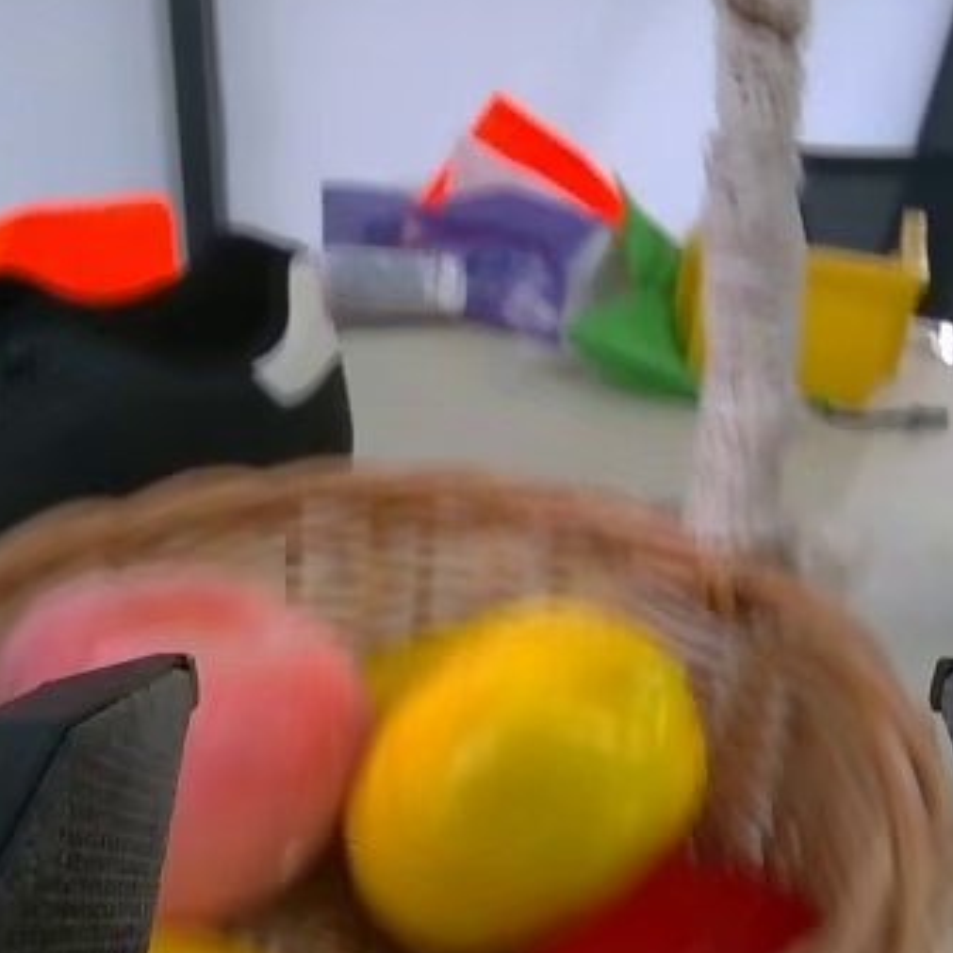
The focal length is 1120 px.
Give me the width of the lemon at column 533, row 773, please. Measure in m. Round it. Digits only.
0.05

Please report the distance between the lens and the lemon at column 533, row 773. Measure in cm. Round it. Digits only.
19

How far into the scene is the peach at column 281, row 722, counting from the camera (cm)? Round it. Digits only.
21

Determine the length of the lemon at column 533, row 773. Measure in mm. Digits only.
72

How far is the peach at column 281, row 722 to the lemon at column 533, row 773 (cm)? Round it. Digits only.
5

